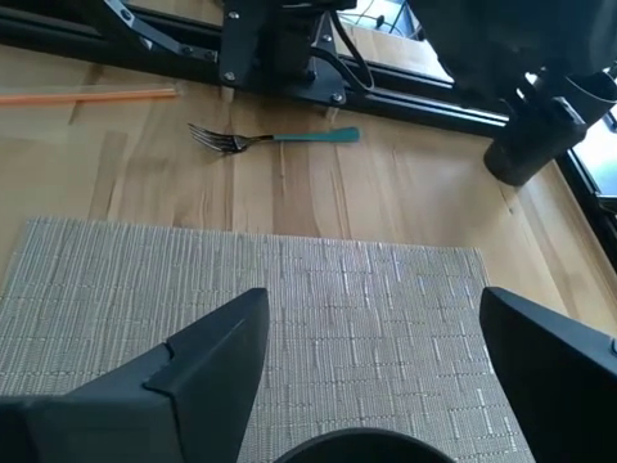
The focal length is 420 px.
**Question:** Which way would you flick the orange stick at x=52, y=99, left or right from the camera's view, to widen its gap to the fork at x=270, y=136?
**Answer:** Left.

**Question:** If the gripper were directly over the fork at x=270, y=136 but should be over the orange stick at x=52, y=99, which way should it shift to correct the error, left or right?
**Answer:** Left.

